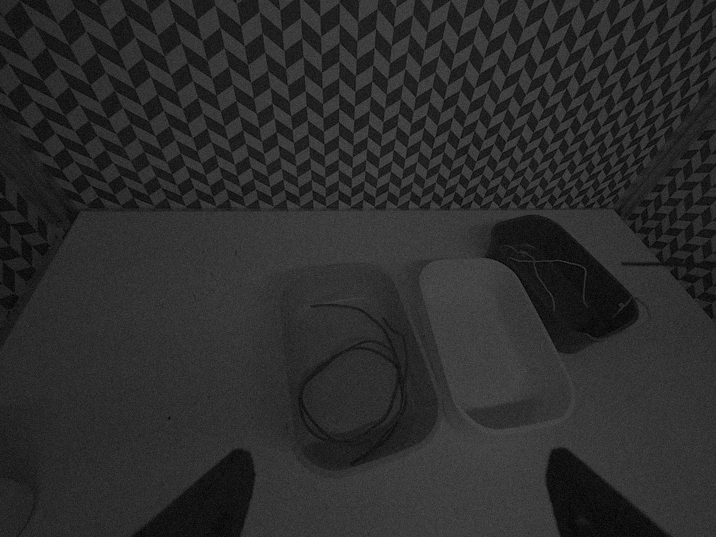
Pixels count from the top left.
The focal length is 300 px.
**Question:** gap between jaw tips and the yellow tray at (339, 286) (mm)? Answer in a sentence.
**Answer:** I'd put it at 390 mm.

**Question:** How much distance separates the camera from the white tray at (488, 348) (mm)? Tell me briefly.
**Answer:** Maybe 484 mm.

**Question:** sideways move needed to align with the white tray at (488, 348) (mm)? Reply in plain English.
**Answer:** 159 mm right to line up with the white tray at (488, 348).

